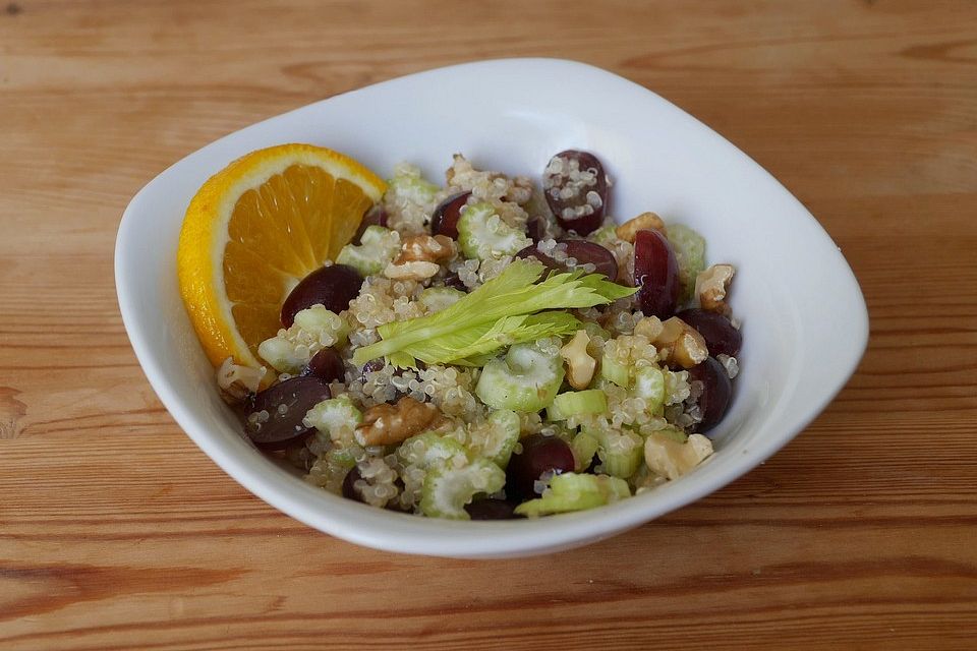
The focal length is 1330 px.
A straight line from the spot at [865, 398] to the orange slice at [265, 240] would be 15.7 cm long.
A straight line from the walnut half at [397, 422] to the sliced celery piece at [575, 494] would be 4.4 cm long.
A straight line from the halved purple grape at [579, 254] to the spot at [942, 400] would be 10.2 cm long.
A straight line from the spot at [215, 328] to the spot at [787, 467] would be 14.1 cm long.
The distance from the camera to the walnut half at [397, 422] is 29.2 cm.
